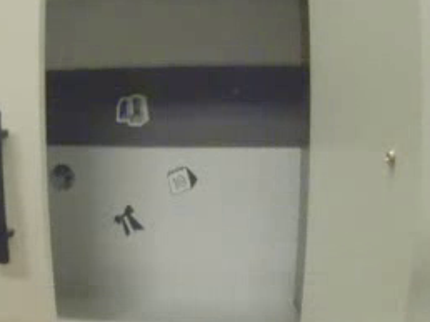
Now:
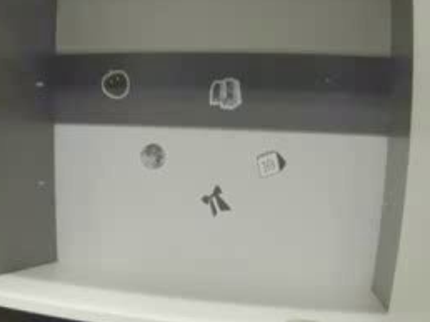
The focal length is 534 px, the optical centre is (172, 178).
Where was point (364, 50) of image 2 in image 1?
[274, 60]
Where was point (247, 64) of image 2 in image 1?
[155, 78]
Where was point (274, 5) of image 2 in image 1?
[180, 18]
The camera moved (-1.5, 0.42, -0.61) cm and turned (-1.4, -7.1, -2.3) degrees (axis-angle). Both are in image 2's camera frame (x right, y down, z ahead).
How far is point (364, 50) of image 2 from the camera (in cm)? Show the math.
Match in image 1: (274, 60)
Lens distortion: too large to triangulate
Depth by eye ≈ 29.5 cm
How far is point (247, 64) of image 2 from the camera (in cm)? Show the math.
Match in image 1: (155, 78)
Lens distortion: too large to triangulate
Depth by eye ≈ 31.3 cm
